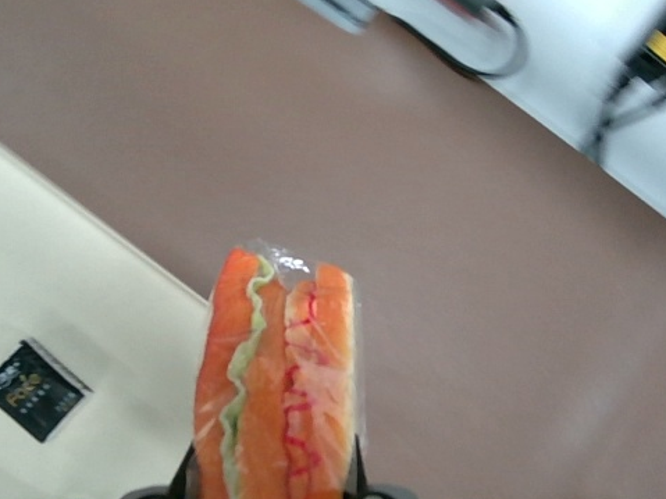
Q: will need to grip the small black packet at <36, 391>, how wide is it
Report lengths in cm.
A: 6.7 centimeters
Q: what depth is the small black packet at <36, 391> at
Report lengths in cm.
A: 43.9 centimeters
